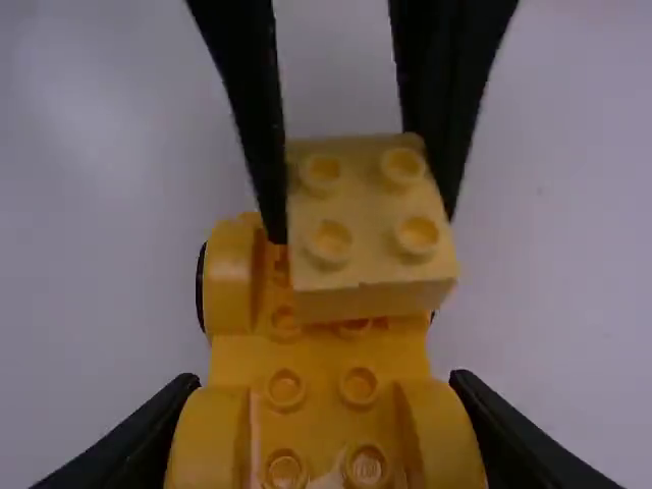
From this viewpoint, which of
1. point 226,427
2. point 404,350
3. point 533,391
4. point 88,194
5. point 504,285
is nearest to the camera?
point 226,427

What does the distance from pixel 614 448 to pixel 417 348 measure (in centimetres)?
6.2

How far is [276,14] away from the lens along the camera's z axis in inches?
10.25

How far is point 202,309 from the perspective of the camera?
0.092 m

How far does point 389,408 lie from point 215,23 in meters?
0.079

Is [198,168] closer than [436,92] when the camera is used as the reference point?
No

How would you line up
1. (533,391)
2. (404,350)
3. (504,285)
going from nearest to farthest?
(404,350) < (533,391) < (504,285)

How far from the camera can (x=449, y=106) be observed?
0.252ft

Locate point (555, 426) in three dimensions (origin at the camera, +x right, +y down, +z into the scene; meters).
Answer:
(0.061, 0.047, 0.105)

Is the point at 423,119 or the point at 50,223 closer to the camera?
the point at 423,119

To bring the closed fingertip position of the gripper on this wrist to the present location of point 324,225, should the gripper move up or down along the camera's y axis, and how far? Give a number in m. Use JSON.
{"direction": "up", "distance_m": 0.040}

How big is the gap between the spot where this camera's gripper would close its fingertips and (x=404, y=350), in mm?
21

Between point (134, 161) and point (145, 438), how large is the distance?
5.23 inches

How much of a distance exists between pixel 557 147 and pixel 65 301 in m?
0.205

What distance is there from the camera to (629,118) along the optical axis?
7.69 inches

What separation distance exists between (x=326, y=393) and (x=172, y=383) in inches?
1.27

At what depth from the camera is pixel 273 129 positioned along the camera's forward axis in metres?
0.075

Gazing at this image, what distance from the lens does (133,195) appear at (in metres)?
0.155

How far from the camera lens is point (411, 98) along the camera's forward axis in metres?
0.099

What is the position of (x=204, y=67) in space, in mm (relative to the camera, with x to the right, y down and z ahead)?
(-67, -98, 215)

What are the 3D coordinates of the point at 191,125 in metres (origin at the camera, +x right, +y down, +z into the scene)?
(-0.063, -0.057, 0.183)

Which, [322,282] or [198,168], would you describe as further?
[198,168]

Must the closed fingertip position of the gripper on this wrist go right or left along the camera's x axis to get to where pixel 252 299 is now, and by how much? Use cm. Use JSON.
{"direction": "left", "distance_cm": 1.8}

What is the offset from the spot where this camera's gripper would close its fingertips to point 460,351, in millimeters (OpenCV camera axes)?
(39, -5, 23)

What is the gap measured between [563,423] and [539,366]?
0.016 m

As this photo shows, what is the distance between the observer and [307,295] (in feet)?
0.249

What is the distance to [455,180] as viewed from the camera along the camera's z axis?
86 millimetres
